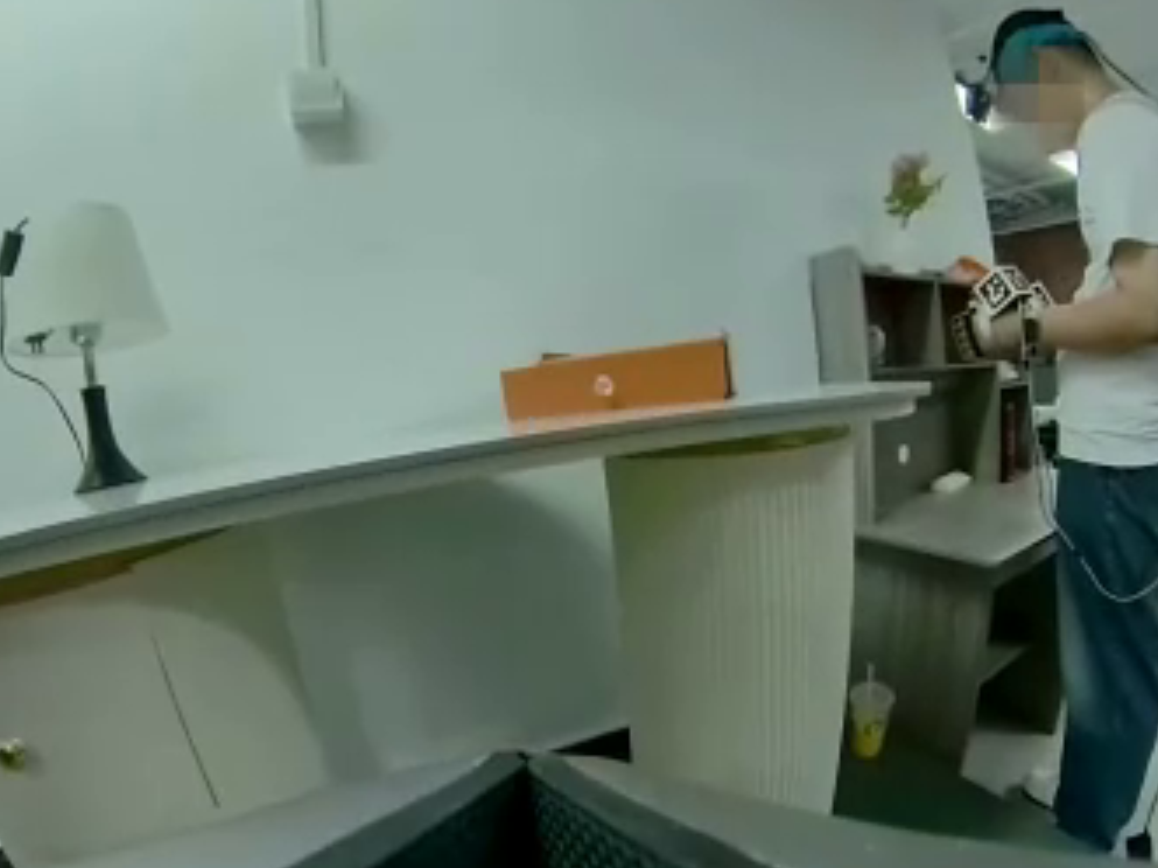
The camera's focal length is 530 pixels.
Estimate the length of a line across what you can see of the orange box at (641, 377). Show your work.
True span ≈ 24.1 cm
Edge pixels: (506, 392), (728, 368)
Apparent span = √((728 − 506)² + (392 − 368)²) = 223 px
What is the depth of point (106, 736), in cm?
33.4
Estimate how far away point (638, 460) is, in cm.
53.4
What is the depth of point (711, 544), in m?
0.491
